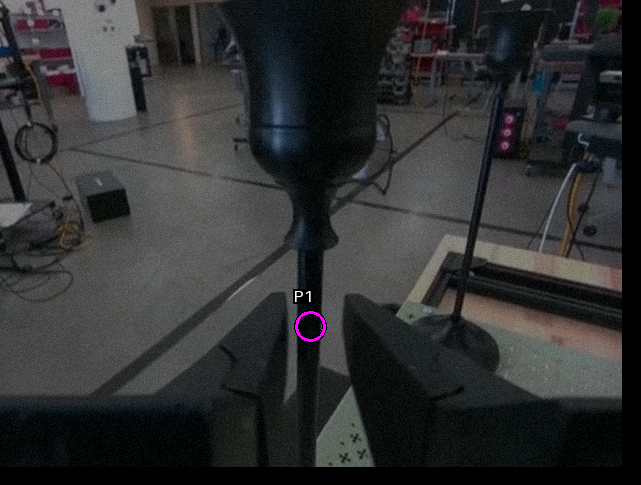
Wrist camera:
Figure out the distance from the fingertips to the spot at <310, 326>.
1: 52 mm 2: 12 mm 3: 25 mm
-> 2
